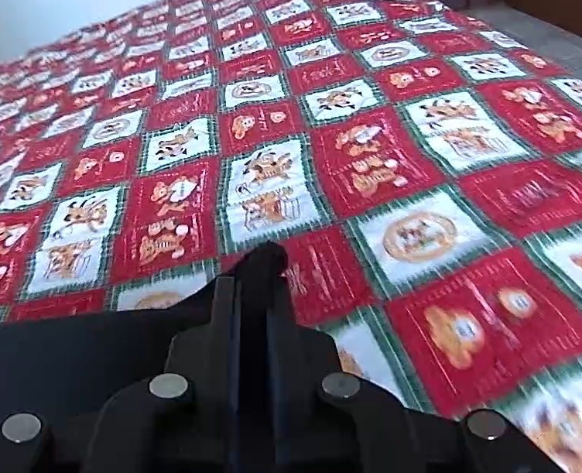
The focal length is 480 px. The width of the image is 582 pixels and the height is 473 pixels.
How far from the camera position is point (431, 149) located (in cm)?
40.8

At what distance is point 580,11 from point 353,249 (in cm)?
237.7

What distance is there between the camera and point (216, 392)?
80 millimetres

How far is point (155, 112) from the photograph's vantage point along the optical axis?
1.933 feet

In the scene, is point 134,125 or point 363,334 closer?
point 363,334

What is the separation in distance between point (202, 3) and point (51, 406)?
3.611 ft

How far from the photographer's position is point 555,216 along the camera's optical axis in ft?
0.978

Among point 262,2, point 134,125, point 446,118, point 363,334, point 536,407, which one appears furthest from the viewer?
point 262,2

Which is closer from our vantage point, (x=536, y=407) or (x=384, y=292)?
(x=536, y=407)

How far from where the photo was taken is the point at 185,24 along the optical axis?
3.061 feet

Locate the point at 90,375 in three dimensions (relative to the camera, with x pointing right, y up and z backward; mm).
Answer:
(-72, -53, -160)

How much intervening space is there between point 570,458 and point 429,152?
0.959 ft

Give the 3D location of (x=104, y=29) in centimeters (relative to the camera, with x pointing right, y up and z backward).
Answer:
(-50.4, 55.6, -113.6)

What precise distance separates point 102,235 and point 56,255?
4.9 cm

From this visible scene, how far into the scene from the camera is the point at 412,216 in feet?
1.144

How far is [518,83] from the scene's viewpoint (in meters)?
0.463

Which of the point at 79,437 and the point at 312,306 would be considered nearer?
the point at 79,437

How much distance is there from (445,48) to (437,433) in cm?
58.1

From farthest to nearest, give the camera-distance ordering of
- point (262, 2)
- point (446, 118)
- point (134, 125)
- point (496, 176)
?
point (262, 2) → point (134, 125) → point (446, 118) → point (496, 176)

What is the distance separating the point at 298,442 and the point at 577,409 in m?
0.185

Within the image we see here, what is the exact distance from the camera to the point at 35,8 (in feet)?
6.000

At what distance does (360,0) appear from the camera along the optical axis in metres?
0.761

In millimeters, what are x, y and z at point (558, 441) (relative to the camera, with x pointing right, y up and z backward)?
(124, -98, -180)
